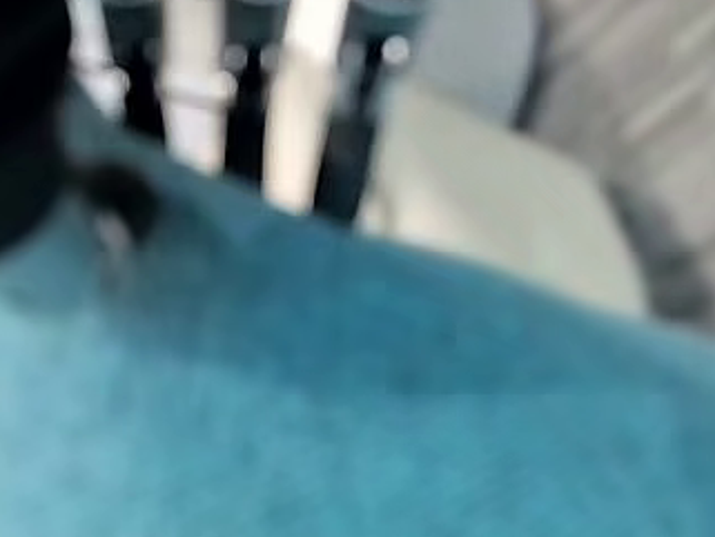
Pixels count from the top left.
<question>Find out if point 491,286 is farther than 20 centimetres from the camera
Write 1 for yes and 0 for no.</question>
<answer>0</answer>
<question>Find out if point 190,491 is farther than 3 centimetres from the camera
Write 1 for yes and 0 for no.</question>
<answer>1</answer>
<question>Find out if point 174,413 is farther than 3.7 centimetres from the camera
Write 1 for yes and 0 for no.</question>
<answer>1</answer>
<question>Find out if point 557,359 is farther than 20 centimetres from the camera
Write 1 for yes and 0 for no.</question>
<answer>0</answer>
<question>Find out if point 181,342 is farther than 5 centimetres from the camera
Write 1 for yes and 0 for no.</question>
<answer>1</answer>
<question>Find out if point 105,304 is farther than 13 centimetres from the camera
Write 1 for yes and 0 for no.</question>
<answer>0</answer>
